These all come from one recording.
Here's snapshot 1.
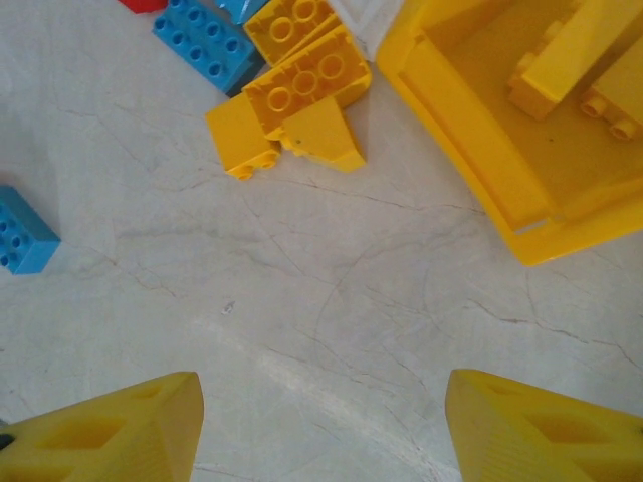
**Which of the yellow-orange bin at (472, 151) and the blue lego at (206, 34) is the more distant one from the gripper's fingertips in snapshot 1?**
the blue lego

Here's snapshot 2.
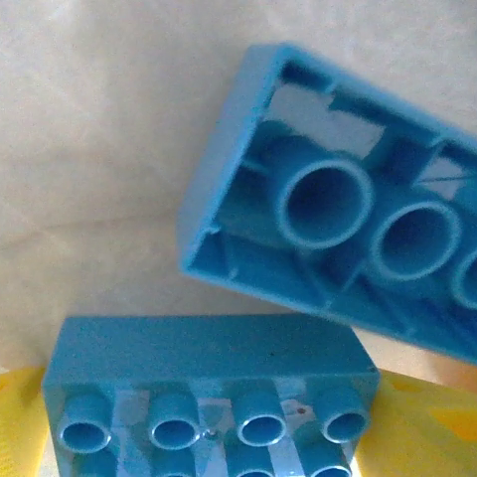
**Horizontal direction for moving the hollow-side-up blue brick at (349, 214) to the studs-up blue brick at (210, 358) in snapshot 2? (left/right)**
left

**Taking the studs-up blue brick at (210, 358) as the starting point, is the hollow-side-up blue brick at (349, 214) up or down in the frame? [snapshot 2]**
up

